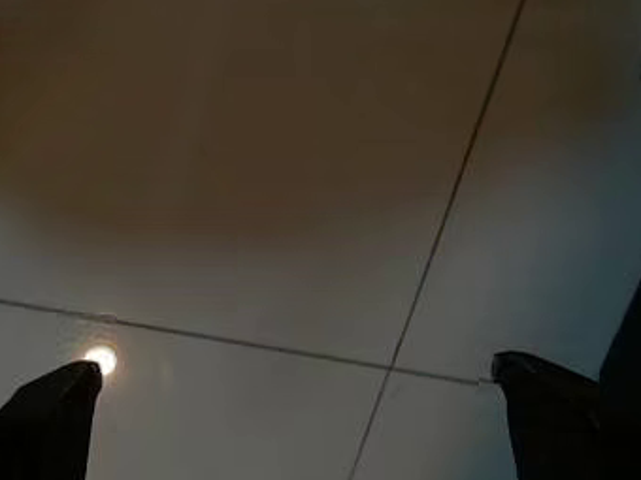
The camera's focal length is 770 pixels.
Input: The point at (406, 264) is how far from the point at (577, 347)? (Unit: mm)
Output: The vector from the point at (577, 347) to the point at (406, 264) has a length of 231 millimetres.
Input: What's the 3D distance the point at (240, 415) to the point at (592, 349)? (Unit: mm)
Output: A straight line from the point at (240, 415) to the point at (592, 349) would be 382 millimetres long.
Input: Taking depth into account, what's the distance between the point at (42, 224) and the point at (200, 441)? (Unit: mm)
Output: The 3D distance between the point at (42, 224) and the point at (200, 441) comes to 260 millimetres.
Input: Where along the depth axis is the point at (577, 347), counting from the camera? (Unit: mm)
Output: The camera's distance to the point at (577, 347) comes out to 824 millimetres.
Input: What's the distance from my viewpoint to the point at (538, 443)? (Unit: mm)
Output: The estimated depth of the point at (538, 443) from the camera is 99 millimetres.
